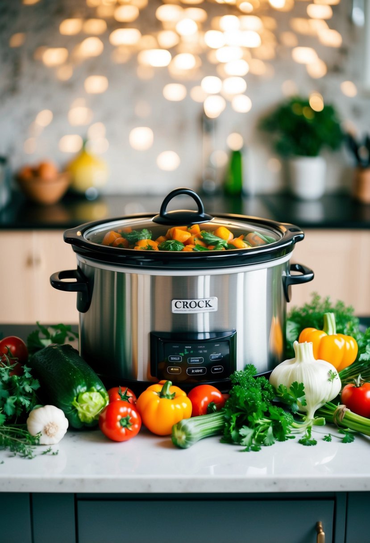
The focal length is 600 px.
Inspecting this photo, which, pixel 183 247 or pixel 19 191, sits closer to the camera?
pixel 183 247

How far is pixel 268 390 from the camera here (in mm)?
1100

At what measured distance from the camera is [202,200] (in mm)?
3076

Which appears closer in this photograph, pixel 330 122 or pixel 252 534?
pixel 252 534

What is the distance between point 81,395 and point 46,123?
240cm

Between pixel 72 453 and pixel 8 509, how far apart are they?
5.4 inches

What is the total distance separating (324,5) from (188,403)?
2.64m

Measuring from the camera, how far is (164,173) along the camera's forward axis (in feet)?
10.7

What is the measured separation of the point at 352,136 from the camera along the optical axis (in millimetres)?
3111

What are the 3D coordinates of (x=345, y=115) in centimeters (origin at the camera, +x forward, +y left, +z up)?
(324, -86, 83)

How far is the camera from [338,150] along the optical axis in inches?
129

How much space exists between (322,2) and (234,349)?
8.17ft

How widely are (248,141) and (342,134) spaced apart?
49 centimetres

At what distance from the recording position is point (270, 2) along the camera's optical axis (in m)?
3.03

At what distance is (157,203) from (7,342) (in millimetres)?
1896

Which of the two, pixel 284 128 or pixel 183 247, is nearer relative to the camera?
pixel 183 247

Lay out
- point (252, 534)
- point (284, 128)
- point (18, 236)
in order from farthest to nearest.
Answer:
1. point (284, 128)
2. point (18, 236)
3. point (252, 534)

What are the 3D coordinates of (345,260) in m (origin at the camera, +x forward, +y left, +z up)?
(2.70, -0.72, 0.05)

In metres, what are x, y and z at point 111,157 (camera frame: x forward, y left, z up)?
(3.23, 0.39, 0.61)

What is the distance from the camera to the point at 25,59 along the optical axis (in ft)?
10.1

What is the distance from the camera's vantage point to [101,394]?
1.07m

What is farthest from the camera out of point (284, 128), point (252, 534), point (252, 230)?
point (284, 128)

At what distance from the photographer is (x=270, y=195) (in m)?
3.30
